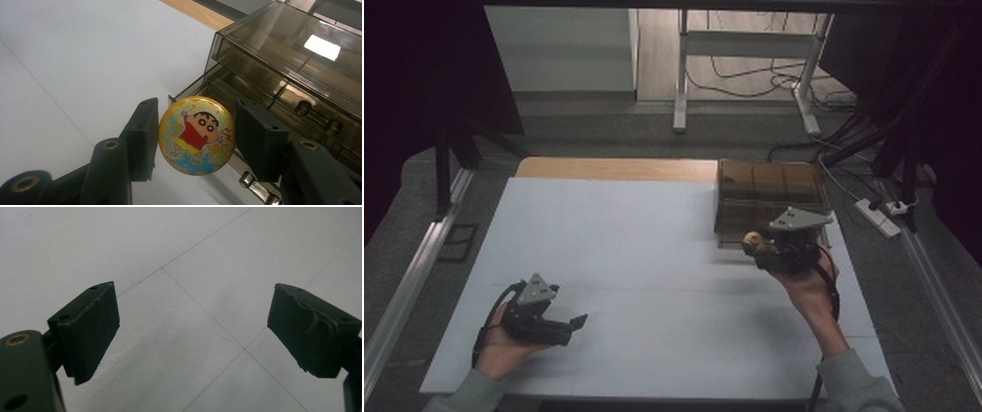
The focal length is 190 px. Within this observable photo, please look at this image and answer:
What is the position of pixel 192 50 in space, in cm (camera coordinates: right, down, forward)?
(2.1, -8.9, 32.3)

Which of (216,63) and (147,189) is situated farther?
(216,63)

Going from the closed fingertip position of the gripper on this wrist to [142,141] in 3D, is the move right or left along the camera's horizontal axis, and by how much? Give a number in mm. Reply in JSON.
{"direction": "left", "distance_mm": 24}

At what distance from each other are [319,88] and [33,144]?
28.5 centimetres

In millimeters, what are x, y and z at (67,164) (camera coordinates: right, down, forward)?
(-119, 65, 194)

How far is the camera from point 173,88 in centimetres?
26.9

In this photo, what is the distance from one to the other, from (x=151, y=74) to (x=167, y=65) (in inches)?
1.29

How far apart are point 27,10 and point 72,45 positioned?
14.2 cm

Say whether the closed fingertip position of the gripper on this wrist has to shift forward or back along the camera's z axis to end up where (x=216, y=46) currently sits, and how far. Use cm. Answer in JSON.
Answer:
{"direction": "forward", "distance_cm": 8.0}

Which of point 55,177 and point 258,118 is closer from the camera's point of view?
point 258,118

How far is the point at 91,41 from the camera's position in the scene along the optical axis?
313 millimetres

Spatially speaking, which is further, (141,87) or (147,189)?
(141,87)

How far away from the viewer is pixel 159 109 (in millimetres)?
245

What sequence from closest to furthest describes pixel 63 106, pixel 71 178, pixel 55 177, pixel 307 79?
pixel 71 178 → pixel 307 79 → pixel 55 177 → pixel 63 106

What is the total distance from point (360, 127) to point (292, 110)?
45mm

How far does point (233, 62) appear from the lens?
0.193 m

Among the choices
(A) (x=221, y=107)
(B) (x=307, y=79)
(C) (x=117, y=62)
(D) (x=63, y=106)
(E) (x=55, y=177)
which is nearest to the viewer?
(A) (x=221, y=107)

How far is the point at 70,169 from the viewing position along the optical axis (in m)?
0.191

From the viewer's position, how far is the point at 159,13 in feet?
1.261

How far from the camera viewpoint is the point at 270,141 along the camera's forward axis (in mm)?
69

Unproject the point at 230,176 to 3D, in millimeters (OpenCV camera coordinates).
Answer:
(55, 81, 202)

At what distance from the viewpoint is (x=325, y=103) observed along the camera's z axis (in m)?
0.146

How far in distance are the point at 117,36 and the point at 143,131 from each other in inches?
11.92

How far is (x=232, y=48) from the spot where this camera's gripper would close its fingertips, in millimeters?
102

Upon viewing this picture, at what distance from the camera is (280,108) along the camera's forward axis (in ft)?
0.584

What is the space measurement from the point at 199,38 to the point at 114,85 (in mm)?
179

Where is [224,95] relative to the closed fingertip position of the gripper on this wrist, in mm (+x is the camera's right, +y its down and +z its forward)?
(43, -15, 105)
